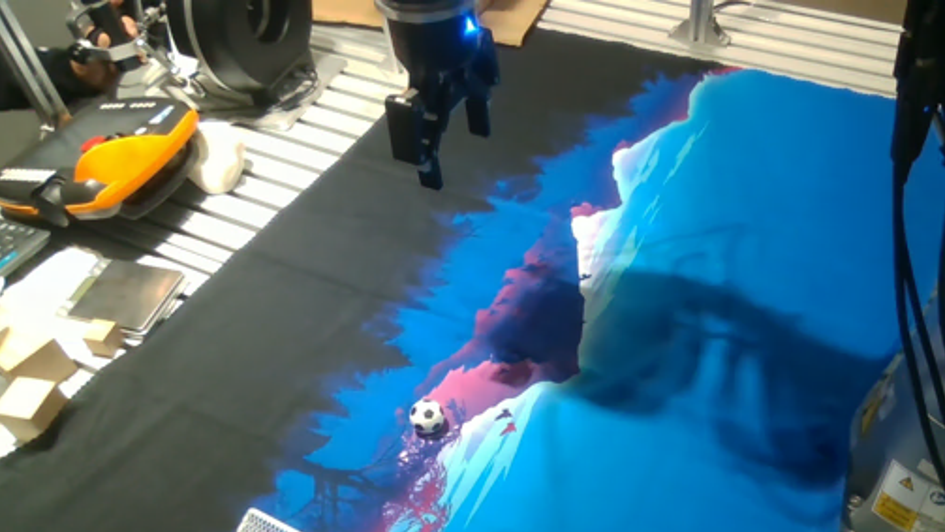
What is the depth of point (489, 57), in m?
0.80
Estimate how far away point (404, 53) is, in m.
0.72
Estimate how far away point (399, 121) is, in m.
0.73
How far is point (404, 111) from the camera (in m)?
0.72
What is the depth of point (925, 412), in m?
0.68
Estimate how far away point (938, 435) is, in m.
0.67
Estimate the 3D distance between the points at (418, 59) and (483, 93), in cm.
11.0
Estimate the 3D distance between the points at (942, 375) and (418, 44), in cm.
49.2
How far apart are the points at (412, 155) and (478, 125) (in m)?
0.12
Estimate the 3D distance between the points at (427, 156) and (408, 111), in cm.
5.7
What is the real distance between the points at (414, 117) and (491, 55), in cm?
12.6
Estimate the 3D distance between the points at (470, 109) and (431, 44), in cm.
14.0
